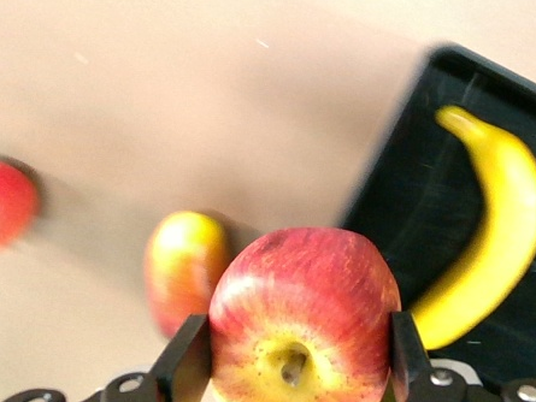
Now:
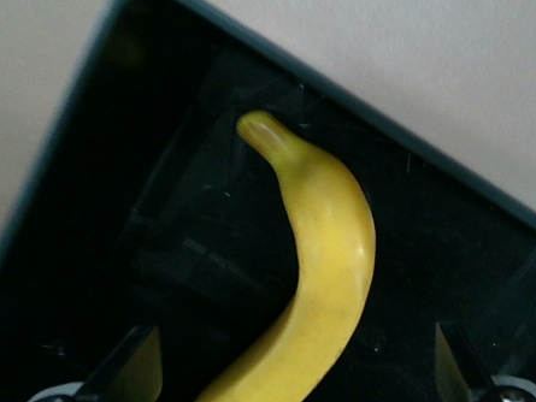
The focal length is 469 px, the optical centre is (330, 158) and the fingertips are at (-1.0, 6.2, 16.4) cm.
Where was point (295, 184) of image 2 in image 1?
[486, 154]
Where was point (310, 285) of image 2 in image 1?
[500, 223]
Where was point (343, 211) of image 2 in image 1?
[522, 169]
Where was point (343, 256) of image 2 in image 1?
[524, 201]
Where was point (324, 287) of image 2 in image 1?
[512, 223]
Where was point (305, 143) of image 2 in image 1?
[488, 125]
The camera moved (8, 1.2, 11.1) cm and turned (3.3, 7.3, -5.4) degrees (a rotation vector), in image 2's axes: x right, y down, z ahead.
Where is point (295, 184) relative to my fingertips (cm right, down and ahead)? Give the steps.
Same point in image 1: (486, 154)
Lens distortion: small
With the camera's turn undone = (486, 154) rotated by (-3.3, -7.3, 5.4) degrees = (421, 192)
Shift in x = 421 − 295 = 126 px
Pixels from centre = 421 − 330 = 91 px
Depth = (focal length × move right − pixels from centre × move ahead) ÷ shift = (469 × 8 − 91 × 11.1) ÷ 126 = (3752 − 1010.1) ÷ 126 = 2741.9 ÷ 126 = 21.8 cm
Right of the camera = (x − centre x) × depth ÷ focal length = (295 − 330) × 21.8 ÷ 469 = -1.6 cm
Down from the camera = (y − centre y) × depth ÷ focal length = (184 − 158) × 21.8 ÷ 469 = 1.2 cm
From the fingertips = (right, down, depth) − fingertips = (-1.6, 1.2, 21.8) − (-1.0, 6.2, 16.4) = (-0.6, -5.0, 5.4) cm
Would the fingertips close on that exact spot? no
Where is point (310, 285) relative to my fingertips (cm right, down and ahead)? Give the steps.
Same point in image 1: (500, 223)
Lens distortion: small
With the camera's turn undone = (500, 223) rotated by (-3.3, -7.3, 5.4) degrees = (429, 261)
Shift in x = 429 − 310 = 119 px
Pixels from centre = 429 − 330 = 99 px
Depth = (focal length × move right − pixels from centre × move ahead) ÷ shift = (469 × 8 − 99 × 11.1) ÷ 119 = (3752 − 1098.9) ÷ 119 = 2653.1 ÷ 119 = 22.3 cm
Right of the camera = (x − centre x) × depth ÷ focal length = (310 − 330) × 22.3 ÷ 469 = -1.0 cm
Down from the camera = (y − centre y) × depth ÷ focal length = (285 − 158) × 22.3 ÷ 469 = 6.0 cm
From the fingertips = (right, down, depth) − fingertips = (-1.0, 6.0, 22.3) − (-1.0, 6.2, 16.4) = (0.0, -0.2, 5.9) cm
Would the fingertips close on that exact spot? no
